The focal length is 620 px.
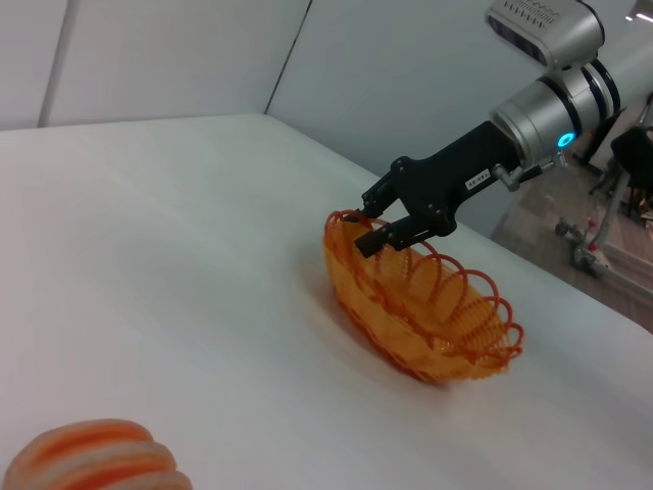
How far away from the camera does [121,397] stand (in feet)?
0.975

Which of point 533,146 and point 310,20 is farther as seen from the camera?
point 310,20

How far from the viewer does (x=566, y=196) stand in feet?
15.223

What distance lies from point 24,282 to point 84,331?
1.85 inches

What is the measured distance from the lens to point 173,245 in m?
0.444

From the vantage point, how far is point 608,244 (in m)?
3.644

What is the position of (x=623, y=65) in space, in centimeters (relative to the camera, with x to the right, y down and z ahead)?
(19.8, -11.9, 41.0)

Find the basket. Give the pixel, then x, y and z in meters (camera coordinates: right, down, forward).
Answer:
[429,305], at (0.091, 0.048, 0.519)

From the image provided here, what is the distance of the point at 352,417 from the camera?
0.360 meters

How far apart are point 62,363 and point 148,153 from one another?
30.8 centimetres

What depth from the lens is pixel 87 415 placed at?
27.9 centimetres

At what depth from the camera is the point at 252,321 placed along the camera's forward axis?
40.1 centimetres

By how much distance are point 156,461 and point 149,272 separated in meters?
0.193

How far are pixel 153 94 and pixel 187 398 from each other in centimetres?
40.3

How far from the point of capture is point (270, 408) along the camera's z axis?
335 millimetres

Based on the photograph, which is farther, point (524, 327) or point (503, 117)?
point (524, 327)

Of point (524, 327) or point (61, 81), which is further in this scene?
point (524, 327)

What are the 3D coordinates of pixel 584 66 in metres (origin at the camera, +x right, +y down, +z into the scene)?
(0.175, -0.120, 0.416)
